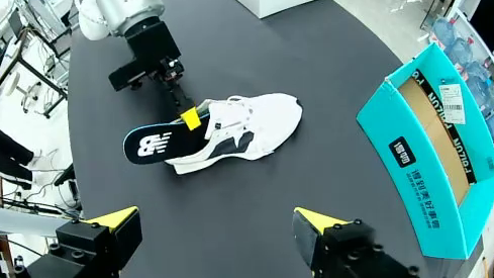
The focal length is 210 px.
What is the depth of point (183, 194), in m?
0.416
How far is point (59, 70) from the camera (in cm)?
154.2
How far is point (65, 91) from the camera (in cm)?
168.7
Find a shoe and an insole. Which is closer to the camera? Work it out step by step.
Shoe: pixel (248, 128), depth ≈ 37.4 cm
Insole: pixel (160, 143), depth ≈ 33.8 cm
Depths: 33.8 < 37.4
Closer: insole
